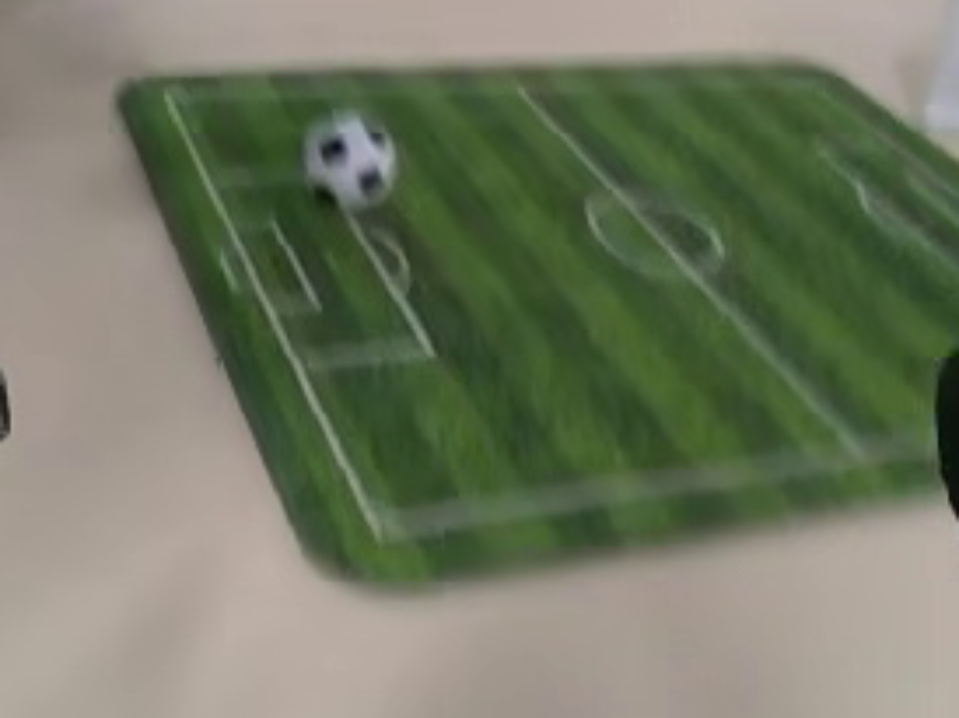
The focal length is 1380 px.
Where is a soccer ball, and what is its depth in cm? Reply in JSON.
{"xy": [348, 152], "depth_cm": 33.4}
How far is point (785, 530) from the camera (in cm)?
25.8
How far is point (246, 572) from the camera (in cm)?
23.1
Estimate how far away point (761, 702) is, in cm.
22.1
